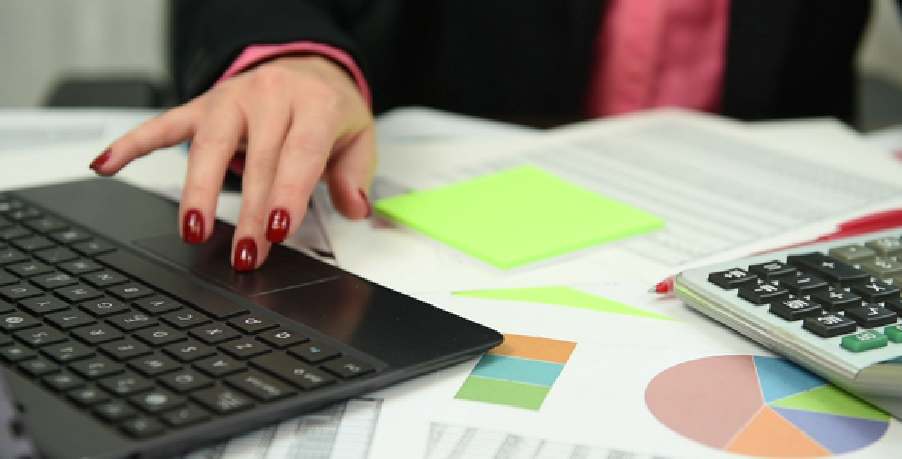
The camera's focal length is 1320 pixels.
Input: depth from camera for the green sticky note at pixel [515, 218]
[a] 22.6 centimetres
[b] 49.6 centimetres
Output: [b]
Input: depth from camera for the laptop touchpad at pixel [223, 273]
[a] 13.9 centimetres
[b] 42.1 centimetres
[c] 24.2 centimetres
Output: [b]
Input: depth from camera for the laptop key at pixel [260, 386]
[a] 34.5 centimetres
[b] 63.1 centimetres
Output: [a]
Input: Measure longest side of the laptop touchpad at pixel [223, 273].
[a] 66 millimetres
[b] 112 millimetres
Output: [a]
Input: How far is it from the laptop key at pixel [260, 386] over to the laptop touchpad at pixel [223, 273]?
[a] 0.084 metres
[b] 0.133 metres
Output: [a]
